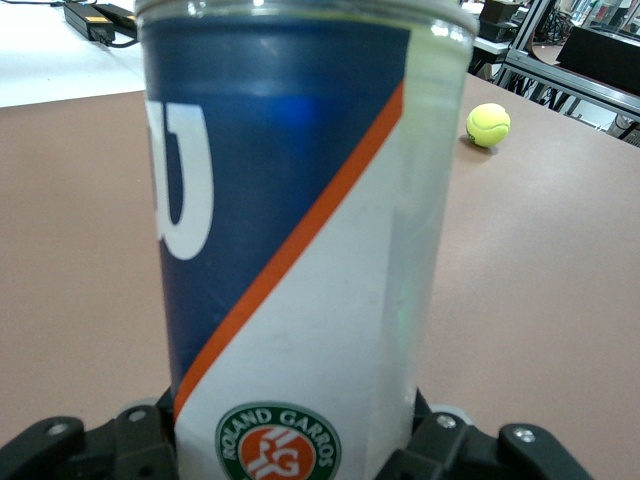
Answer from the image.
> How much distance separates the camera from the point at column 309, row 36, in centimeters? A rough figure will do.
6
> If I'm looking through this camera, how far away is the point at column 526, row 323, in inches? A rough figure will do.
14
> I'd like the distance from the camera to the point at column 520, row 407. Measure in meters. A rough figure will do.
0.28
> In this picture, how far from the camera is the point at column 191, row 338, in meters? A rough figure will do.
0.09
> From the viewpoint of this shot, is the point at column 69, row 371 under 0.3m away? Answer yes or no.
yes
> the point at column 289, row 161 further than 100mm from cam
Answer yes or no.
no
